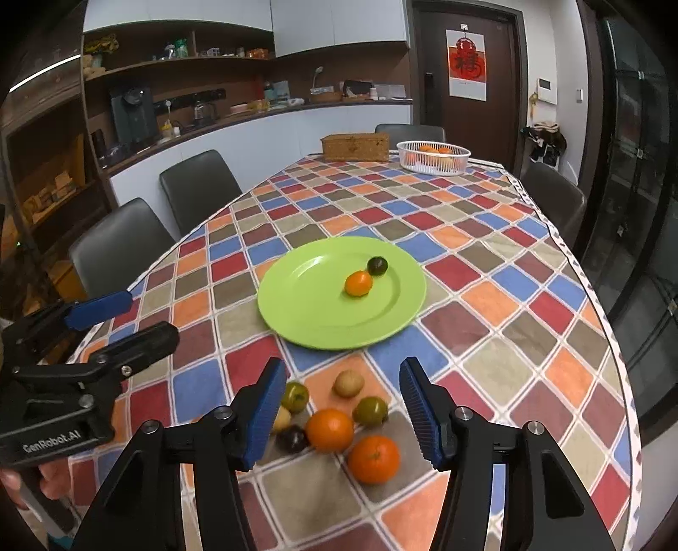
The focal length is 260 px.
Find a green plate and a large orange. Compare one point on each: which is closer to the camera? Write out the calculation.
Green plate: at (302, 299), depth ≈ 34.1 cm
Large orange: at (328, 429), depth ≈ 18.2 cm
Compare the depths: 18.2 < 34.1
Answer: large orange
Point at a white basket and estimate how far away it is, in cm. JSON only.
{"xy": [453, 163], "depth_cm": 72.1}
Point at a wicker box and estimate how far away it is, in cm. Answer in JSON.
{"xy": [337, 146], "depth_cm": 88.5}
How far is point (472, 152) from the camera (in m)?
1.894
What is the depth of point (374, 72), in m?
1.529
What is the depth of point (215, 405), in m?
0.234
